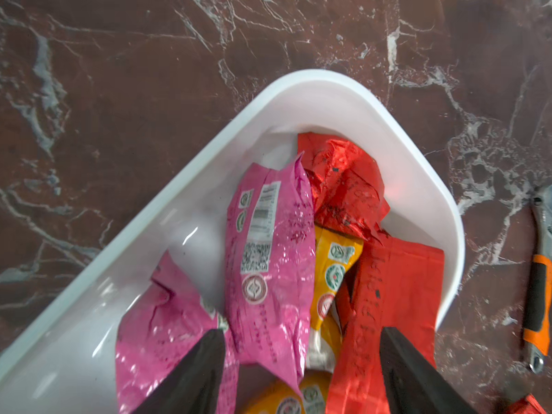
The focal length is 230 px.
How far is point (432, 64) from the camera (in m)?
0.236
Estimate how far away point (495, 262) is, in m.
0.257
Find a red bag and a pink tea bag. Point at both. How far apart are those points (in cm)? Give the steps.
Red bag: pixel (351, 207), depth ≈ 15.0 cm
Pink tea bag: pixel (271, 252), depth ≈ 12.8 cm
Difference in the image plane ≈ 5.4 cm
Depth difference = 15.0 - 12.8 = 2.2 cm
Straight-line distance = √(difference in the image plane² + depth difference²) = √(5.4² + 2.2²) = 5.8 cm
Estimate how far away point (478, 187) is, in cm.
25.2
